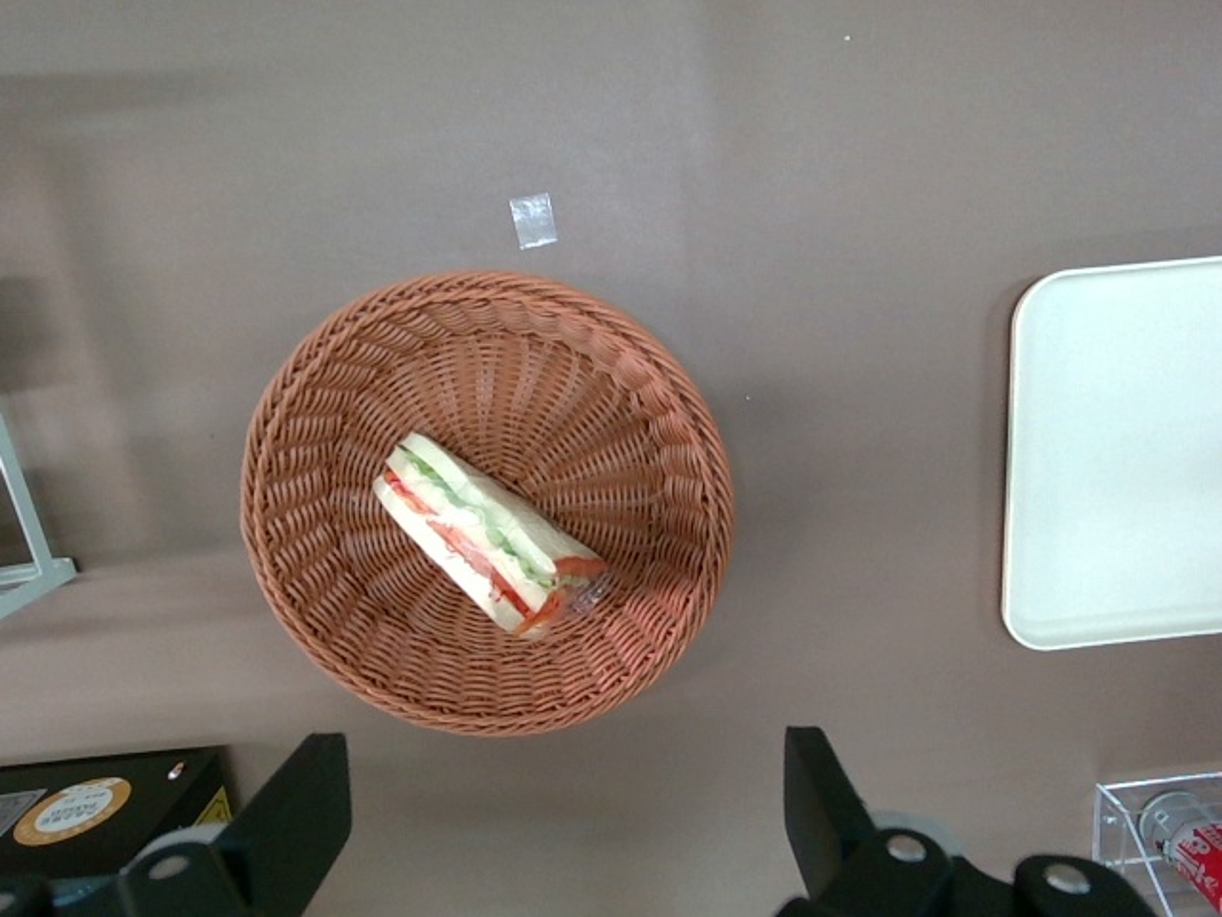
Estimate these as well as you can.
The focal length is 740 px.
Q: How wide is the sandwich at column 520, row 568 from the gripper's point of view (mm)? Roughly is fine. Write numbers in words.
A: sixty-one millimetres
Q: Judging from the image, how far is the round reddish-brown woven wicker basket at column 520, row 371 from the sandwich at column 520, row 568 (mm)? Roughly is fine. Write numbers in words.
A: one hundred thirty-nine millimetres
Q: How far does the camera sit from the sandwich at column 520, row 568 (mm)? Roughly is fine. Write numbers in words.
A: three hundred ninety millimetres
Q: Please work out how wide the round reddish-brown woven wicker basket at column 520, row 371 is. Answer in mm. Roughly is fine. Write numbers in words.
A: two hundred ninety-five millimetres
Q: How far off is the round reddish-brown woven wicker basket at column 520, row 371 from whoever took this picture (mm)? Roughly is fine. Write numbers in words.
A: four hundred seventy millimetres
